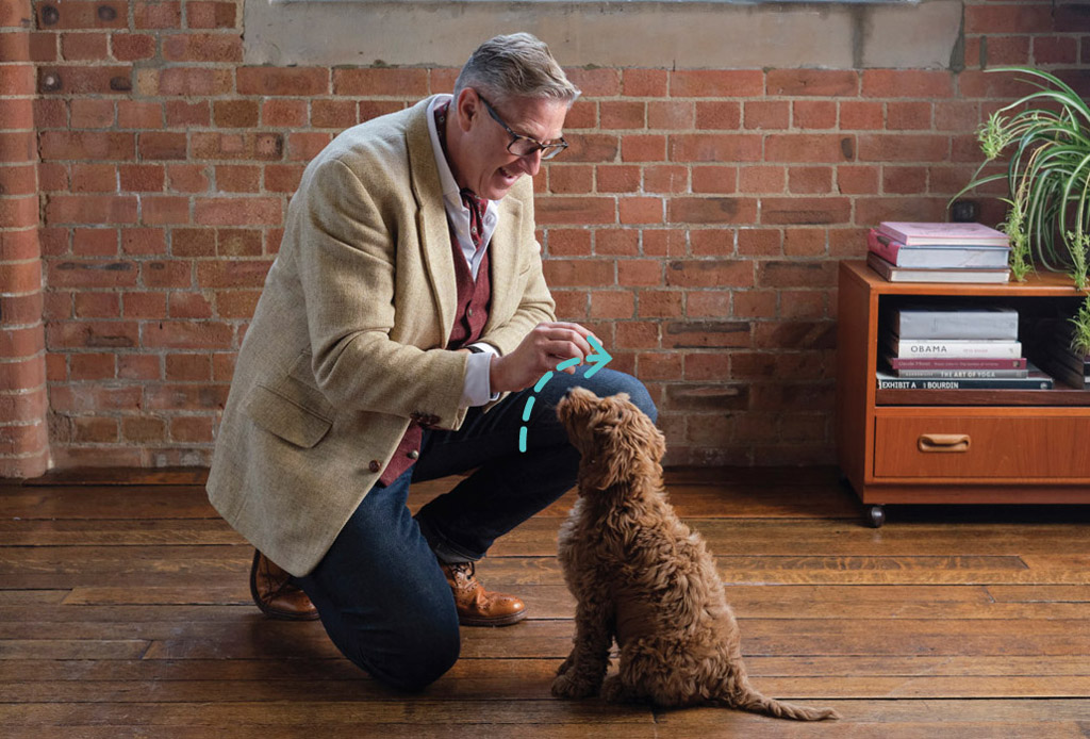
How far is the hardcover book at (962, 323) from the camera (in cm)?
288.1
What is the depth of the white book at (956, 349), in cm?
287.1
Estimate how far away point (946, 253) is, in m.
2.838
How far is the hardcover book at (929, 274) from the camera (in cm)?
284.6
